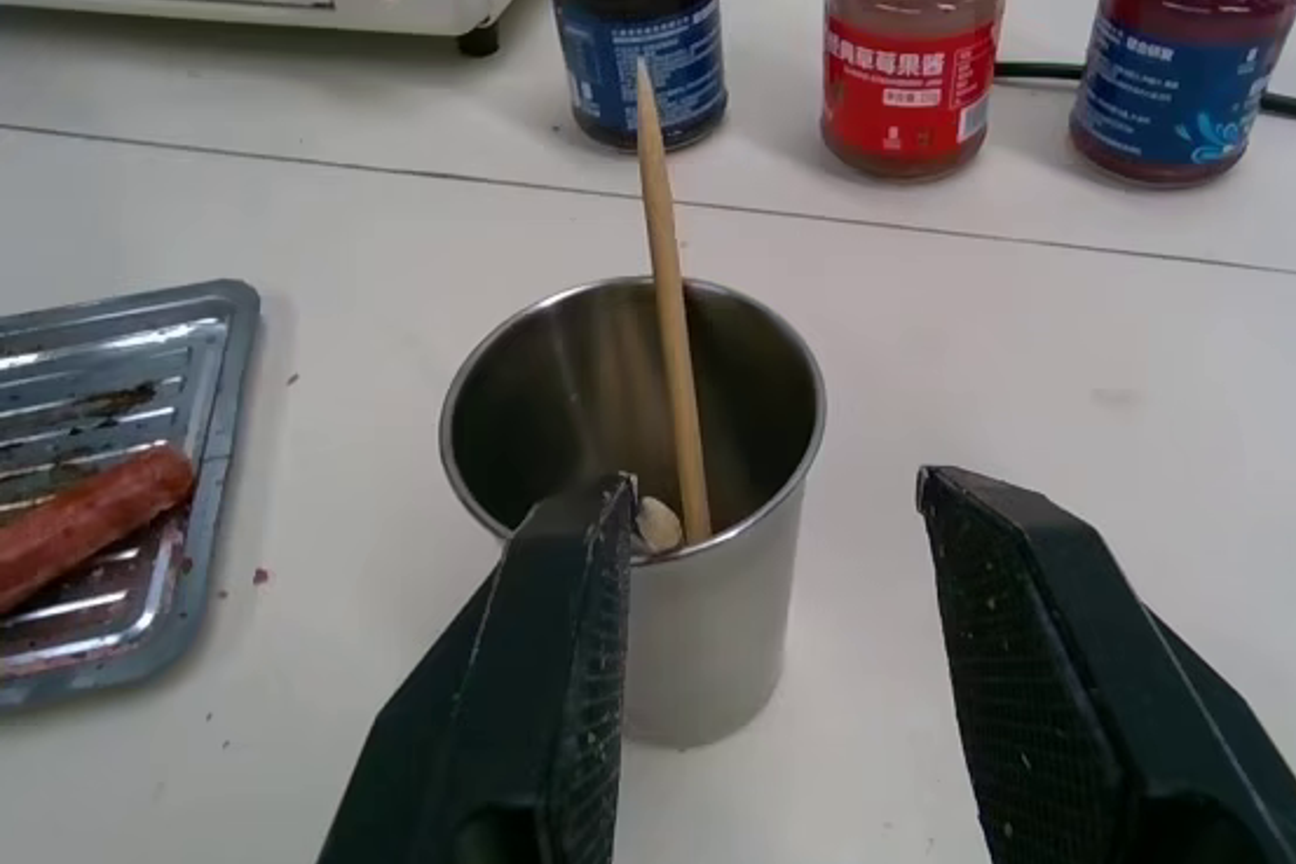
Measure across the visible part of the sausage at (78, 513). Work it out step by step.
Actual size ≈ 1.7 cm
Edge pixels: (63, 490), (101, 549)
Apparent size = √((101 - 63)² + (549 - 490)²) = 70 px
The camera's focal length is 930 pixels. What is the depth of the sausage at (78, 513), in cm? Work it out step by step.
Distance = focal length · actual size / apparent size = 930 · 1.7 / 70 = 22.6 cm
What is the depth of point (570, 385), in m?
0.183
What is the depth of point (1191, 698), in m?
0.063
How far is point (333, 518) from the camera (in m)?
0.249
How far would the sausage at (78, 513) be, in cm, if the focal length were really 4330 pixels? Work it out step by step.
Distance = focal length · actual size / apparent size = 4330 · 1.7 / 70 = 105.2 cm
